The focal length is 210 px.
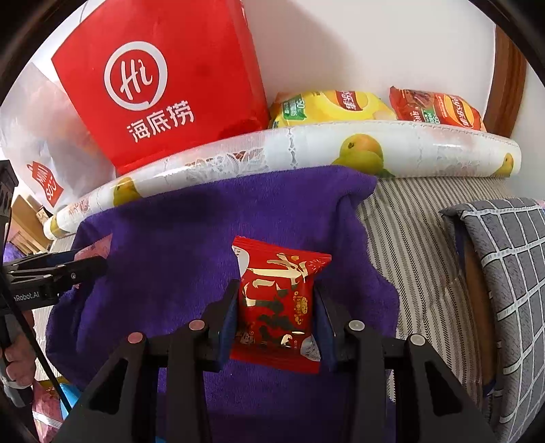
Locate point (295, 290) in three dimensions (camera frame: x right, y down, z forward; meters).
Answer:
(0.009, 0.029, 0.099)

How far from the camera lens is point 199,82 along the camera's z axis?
0.153m

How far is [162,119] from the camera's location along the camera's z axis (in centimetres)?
18.1

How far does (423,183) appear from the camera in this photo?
18.9 cm

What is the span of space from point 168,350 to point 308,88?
33.5 centimetres

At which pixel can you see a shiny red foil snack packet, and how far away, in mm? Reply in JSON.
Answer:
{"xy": [278, 303], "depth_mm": 96}

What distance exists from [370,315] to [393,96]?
0.315 meters

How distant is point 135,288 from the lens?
16.7 cm

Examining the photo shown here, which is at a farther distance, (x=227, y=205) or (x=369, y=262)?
(x=227, y=205)

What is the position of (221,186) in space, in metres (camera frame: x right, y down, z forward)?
(-0.049, -0.040, 0.181)

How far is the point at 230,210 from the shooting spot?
18.4cm

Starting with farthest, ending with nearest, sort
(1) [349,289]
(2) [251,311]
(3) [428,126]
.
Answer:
(3) [428,126] > (1) [349,289] > (2) [251,311]

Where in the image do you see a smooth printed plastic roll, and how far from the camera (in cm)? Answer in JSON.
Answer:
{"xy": [307, 150], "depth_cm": 16.5}

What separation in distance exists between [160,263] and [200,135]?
14.2 cm

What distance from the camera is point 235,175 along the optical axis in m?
0.178

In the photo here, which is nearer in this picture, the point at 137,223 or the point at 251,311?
the point at 251,311

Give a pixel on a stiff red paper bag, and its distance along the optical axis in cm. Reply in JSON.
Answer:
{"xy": [164, 78], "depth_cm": 14.1}

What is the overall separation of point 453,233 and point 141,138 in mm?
348

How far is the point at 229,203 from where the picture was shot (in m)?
0.183

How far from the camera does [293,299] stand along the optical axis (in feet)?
0.319
